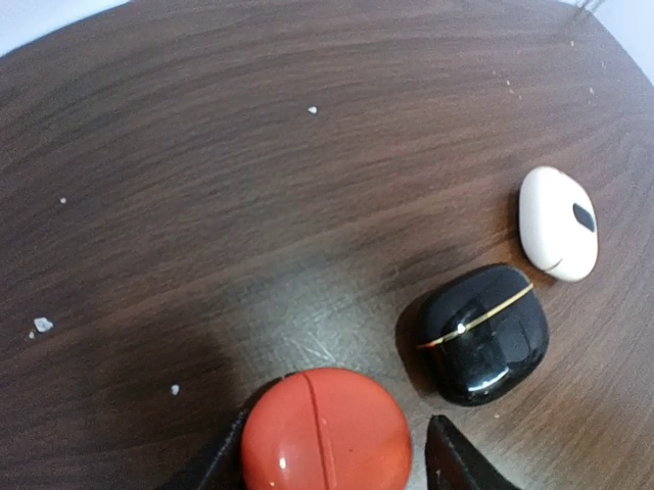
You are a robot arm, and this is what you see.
1. I need to know: is pixel (404, 188) nearer the camera than pixel (298, 355) is? Reply YES or NO.
NO
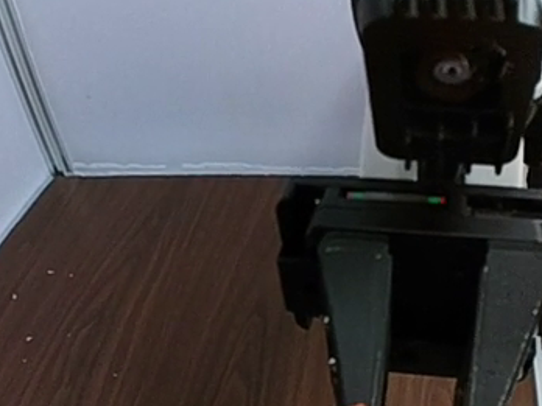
2. I need to know: is pixel (344, 185) nearer the camera than pixel (235, 259) is? Reply YES or NO.
YES
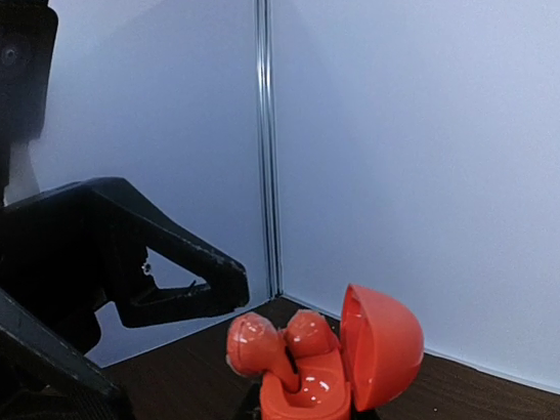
3. I need to know: is pixel (315, 106) nearer the camera than pixel (44, 331) is? Reply YES or NO.
NO
